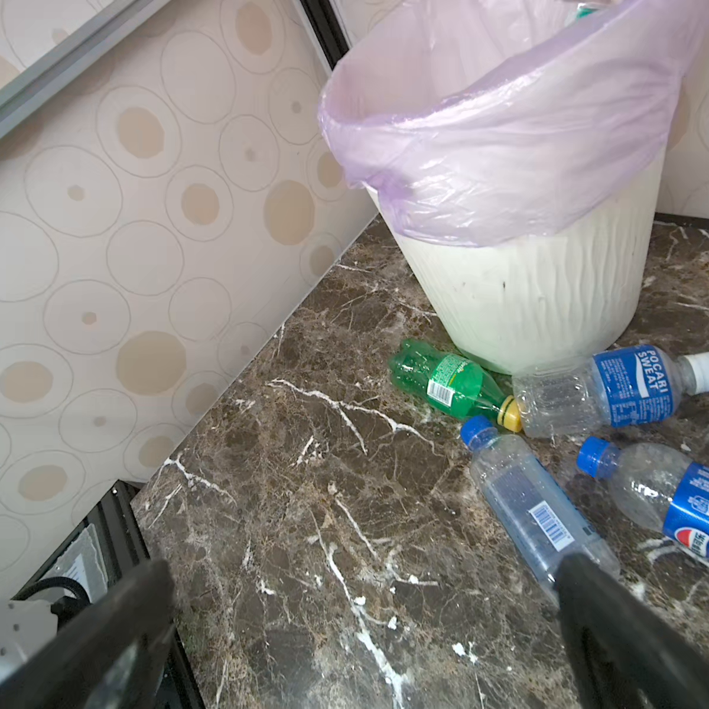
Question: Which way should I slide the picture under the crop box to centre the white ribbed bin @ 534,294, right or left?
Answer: Left

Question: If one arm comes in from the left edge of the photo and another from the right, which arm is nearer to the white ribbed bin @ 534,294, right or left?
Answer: Right

